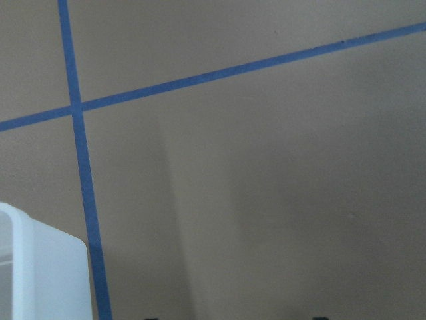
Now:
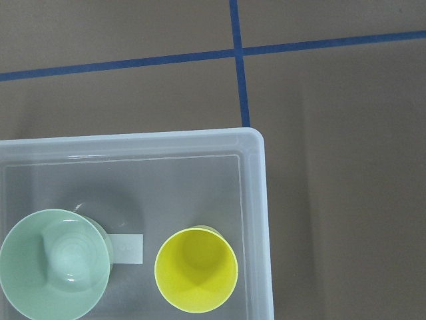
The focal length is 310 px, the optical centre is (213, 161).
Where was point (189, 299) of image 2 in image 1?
out of view
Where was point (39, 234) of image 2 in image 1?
out of view
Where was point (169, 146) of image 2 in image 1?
out of view
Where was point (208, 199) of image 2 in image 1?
out of view
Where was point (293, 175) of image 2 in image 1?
[163, 267]
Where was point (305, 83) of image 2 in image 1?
[169, 133]
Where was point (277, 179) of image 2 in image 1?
[139, 276]
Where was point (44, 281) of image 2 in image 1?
out of view
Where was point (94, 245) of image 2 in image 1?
out of view
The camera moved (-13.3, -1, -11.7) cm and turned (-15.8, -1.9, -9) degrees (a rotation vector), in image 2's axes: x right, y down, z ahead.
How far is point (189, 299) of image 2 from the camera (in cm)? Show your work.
In image 1: out of view, so can't triangulate
Depth by eye ≈ 29.6 cm
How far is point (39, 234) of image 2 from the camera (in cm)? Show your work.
In image 1: out of view, so can't triangulate
Depth by eye ≈ 35.8 cm
